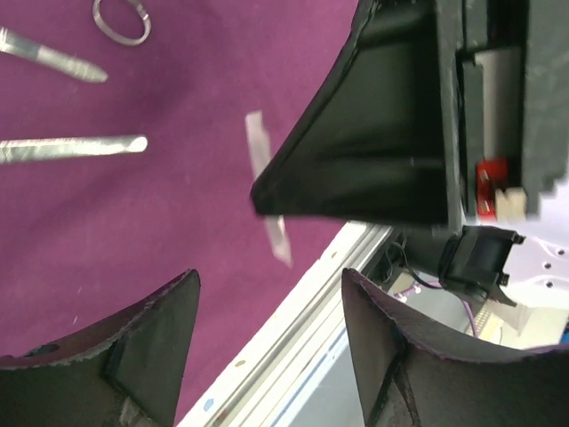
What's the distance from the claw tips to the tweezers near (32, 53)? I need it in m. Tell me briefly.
Estimated at 0.150 metres.

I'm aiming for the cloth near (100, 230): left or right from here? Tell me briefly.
Left, I think.

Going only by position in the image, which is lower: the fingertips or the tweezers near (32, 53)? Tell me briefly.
The fingertips are lower in the image.

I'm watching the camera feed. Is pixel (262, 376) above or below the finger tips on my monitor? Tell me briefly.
Pixel (262, 376) appears below the finger tips in the image.

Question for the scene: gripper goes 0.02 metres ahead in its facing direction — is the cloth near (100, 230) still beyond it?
Yes.

